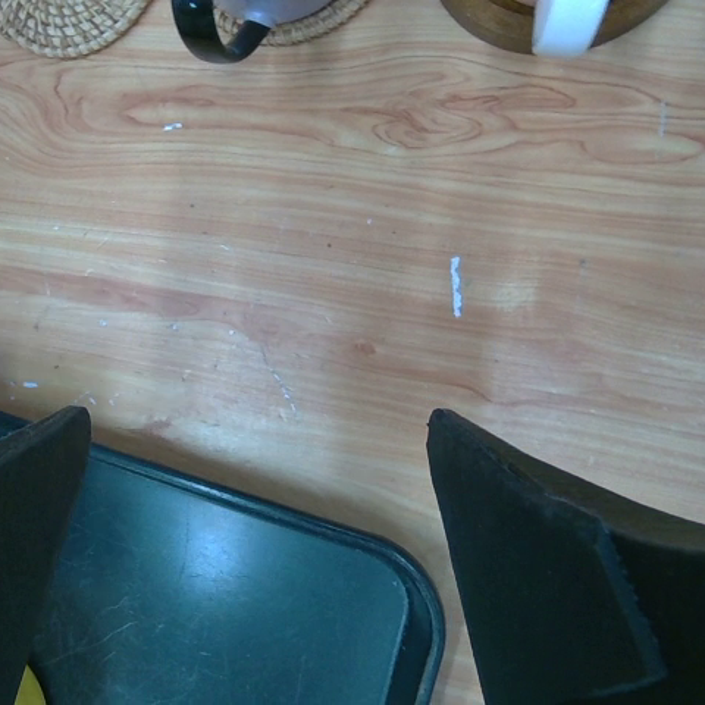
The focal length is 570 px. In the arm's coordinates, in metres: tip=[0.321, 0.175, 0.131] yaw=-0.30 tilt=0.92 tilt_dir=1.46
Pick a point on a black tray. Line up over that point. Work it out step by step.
Black tray: pixel (199, 591)
Where the gripper would land: (327, 399)
Offset right in the image ≈ -0.064 m
Offset up in the image ≈ -0.094 m
Image right, in the arm's axes = (cos(yaw), sin(yaw)) = (cos(-0.30), sin(-0.30)) = (0.955, -0.296)
Image up, in the arm's axes = (-sin(yaw), cos(yaw)) = (0.296, 0.955)
Move = offset right × image right + offset up × image up = -0.064 × (0.955, -0.296) + (-0.094) × (0.296, 0.955) = (-0.089, -0.071) m
Goal = tip + move = (0.321, 0.175) + (-0.089, -0.071) = (0.232, 0.104) m
Length of the move = √((-0.089)² + (-0.071)²) = 0.114 m
Lined up before the move (within 0.02 m)? 0.114 ≥ 0.02, so no
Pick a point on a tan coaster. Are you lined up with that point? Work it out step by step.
Tan coaster: pixel (52, 28)
Where the gripper would land: (327, 399)
Offset right in the image ≈ -0.140 m
Offset up in the image ≈ 0.188 m
Image right, in the arm's axes = (cos(yaw), sin(yaw)) = (cos(-0.30), sin(-0.30)) = (0.955, -0.296)
Image up, in the arm's axes = (-sin(yaw), cos(yaw)) = (0.296, 0.955)
Move = offset right × image right + offset up × image up = -0.140 × (0.955, -0.296) + 0.188 × (0.296, 0.955) = (-0.078, 0.221) m
Goal = tip + move = (0.321, 0.175) + (-0.078, 0.221) = (0.243, 0.396) m
Length of the move = √((-0.078)² + 0.221²) = 0.234 m
Lined up (within 0.02 m)? 0.234 ≥ 0.02, so no
